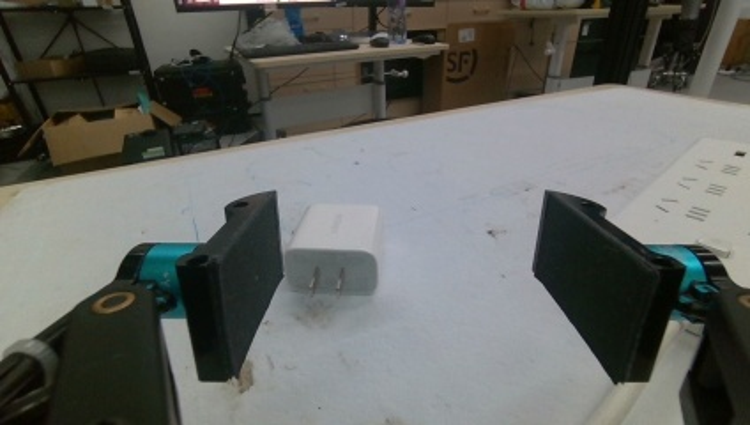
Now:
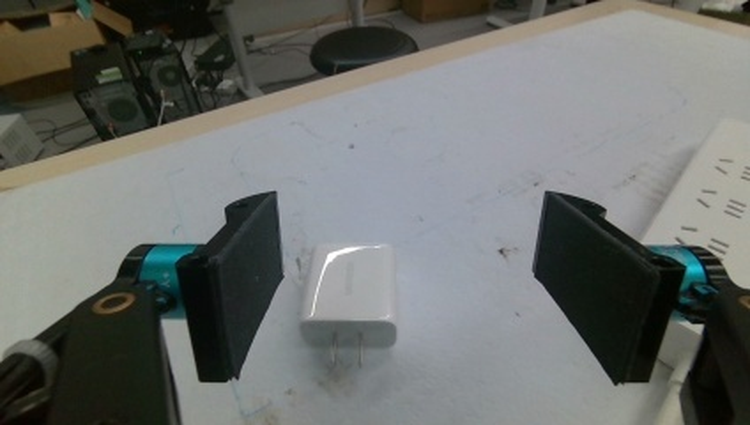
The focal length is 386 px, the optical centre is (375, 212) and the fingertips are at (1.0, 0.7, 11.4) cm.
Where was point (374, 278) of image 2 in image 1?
[359, 224]
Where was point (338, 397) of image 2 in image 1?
[314, 328]
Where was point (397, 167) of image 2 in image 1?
[396, 176]
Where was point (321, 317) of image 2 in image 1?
[303, 247]
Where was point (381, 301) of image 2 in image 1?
[364, 239]
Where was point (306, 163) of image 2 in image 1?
[313, 172]
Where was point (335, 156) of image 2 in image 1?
[340, 168]
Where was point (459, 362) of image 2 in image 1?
[440, 308]
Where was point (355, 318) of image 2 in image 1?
[337, 248]
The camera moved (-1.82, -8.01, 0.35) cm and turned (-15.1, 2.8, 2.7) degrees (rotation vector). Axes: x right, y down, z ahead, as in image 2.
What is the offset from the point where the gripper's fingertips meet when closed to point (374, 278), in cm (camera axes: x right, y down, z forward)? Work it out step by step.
Match in image 1: (359, 224)
Lens distortion: small
Without the rotation = (359, 224) rotated by (15.1, -2.8, -2.7) degrees = (337, 122)
Shift in y = 122 - 278 = -156 px
Pixels from centre = 122 - 212 = -90 px
Depth = (focal length × move down - pixels from centre × move ahead) / shift = (386 × (-8.01) - (-90) × 0.35) / (-156) = (-3091.86 - (-31.5)) / (-156) = -3060.36 / (-156) = 19.6 cm
Right of the camera = (x - centre x) × depth / focal length = (374 - 375) × 19.6 / 386 = -0.1 cm
Down from the camera = (y - centre y) × depth / focal length = (278 - 212) × 19.6 / 386 = 3.4 cm
Offset = (right, down, depth) - fingertips = (-0.1, 3.4, 19.6) - (1.0, 0.7, 11.4) = (-1.1, 2.7, 8.2) cm
Would the fingertips close on that exact spot? no
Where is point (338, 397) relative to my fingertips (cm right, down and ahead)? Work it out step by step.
Match in image 1: (314, 328)
Lens distortion: small
Without the rotation = (314, 328) rotated by (15.1, -2.8, -2.7) degrees = (300, 227)
Shift in y = 227 - 397 = -170 px
Pixels from centre = 227 - 212 = 15 px
Depth = (focal length × move down - pixels from centre × move ahead) / shift = (386 × (-8.01) - 15 × 0.35) / (-170) = (-3091.86 - 5.25) / (-170) = -3097.11 / (-170) = 18.2 cm
Right of the camera = (x - centre x) × depth / focal length = (338 - 375) × 18.2 / 386 = -1.7 cm
Down from the camera = (y - centre y) × depth / focal length = (397 - 212) × 18.2 / 386 = 8.7 cm
Offset = (right, down, depth) - fingertips = (-1.7, 8.7, 18.2) - (1.0, 0.7, 11.4) = (-2.7, 8.0, 6.8) cm
Would the fingertips close on that exact spot? no
